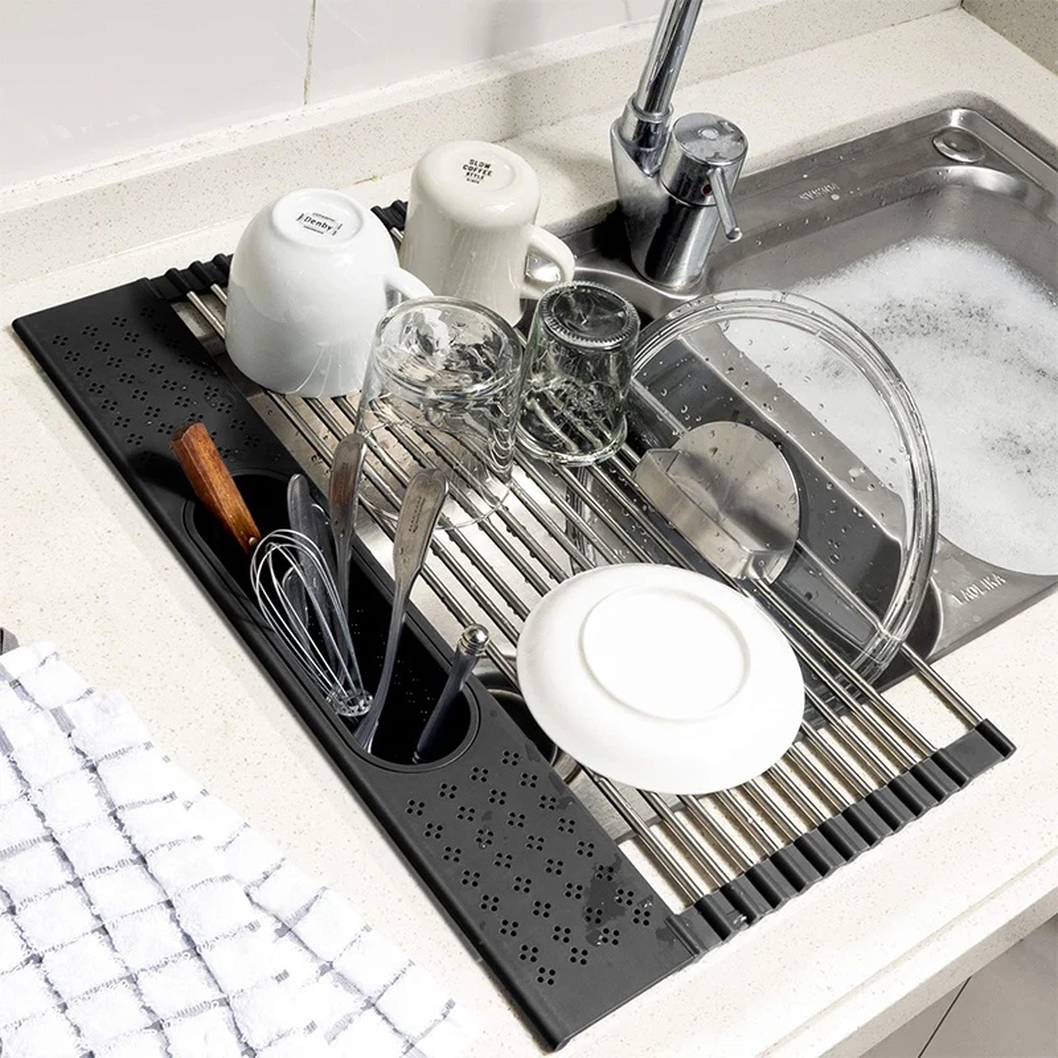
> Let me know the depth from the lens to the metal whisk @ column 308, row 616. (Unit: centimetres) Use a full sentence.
The camera sees the metal whisk @ column 308, row 616 at a depth of 107.6 centimetres.
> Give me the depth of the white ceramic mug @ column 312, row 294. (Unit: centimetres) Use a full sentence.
The white ceramic mug @ column 312, row 294 lies at roughly 109.3 centimetres from the camera.
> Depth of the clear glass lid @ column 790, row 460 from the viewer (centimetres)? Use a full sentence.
Looking through the camera, the clear glass lid @ column 790, row 460 is about 116.2 centimetres away.
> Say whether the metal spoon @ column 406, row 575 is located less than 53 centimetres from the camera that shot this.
no
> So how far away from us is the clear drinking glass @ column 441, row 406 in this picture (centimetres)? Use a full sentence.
From the viewpoint of this photo, the clear drinking glass @ column 441, row 406 is 111.6 centimetres away.
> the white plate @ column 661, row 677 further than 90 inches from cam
no
